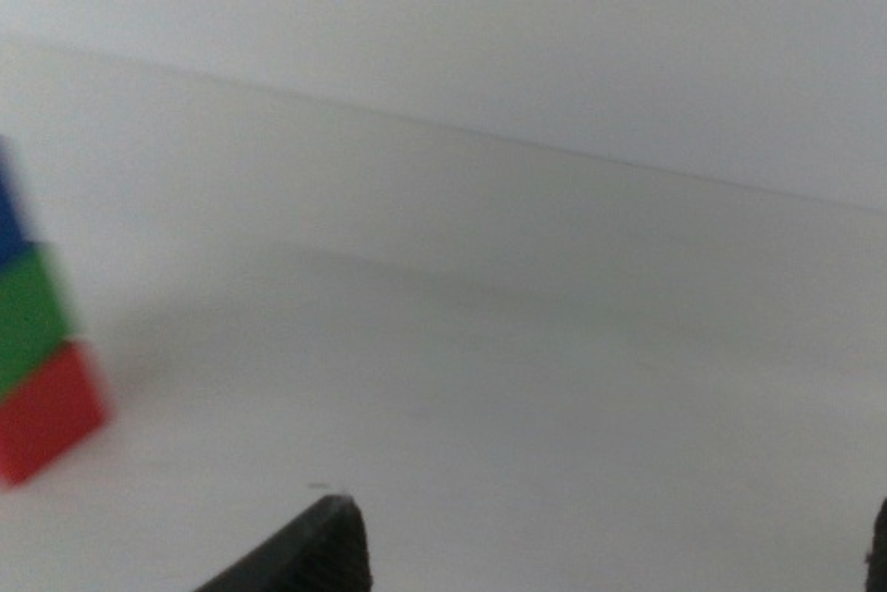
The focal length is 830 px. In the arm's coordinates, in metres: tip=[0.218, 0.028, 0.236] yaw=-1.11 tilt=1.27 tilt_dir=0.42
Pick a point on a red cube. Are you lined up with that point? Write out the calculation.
Red cube: at (50, 412)
Where the gripper would land if it went straight down: below the picture
Gap right in the picture ≈ -0.221 m
Gap up in the picture ≈ 0.192 m
Picture right, in the arm's axes = (cos(yaw), sin(yaw)) = (cos(-1.11), sin(-1.11)) = (0.445, -0.896)
Picture up, in the arm's axes = (-sin(yaw), cos(yaw)) = (0.896, 0.445)
Move = gap right × picture right + gap up × picture up = -0.221 × (0.445, -0.896) + 0.192 × (0.896, 0.445) = (0.074, 0.283) m
New position = tip + move = (0.218, 0.028) + (0.074, 0.283) = (0.292, 0.311) m
Length of the move = √(0.074² + 0.283²) = 0.293 m
Lined up (within 0.02 m)? 0.293 ≥ 0.02, so no
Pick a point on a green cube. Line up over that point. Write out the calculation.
Green cube: at (30, 324)
Where the gripper would land if it went straight down: below the picture
Gap right in the picture ≈ -0.219 m
Gap up in the picture ≈ 0.197 m
Picture right, in the arm's axes = (cos(yaw), sin(yaw)) = (cos(-1.11), sin(-1.11)) = (0.445, -0.896)
Picture up, in the arm's axes = (-sin(yaw), cos(yaw)) = (0.896, 0.445)
Move = gap right × picture right + gap up × picture up = -0.219 × (0.445, -0.896) + 0.197 × (0.896, 0.445) = (0.079, 0.284) m
New position = tip + move = (0.218, 0.028) + (0.079, 0.284) = (0.297, 0.312) m
Length of the move = √(0.079² + 0.284²) = 0.295 m
Already lined up (within 0.02 m)? 0.295 ≥ 0.02, so no
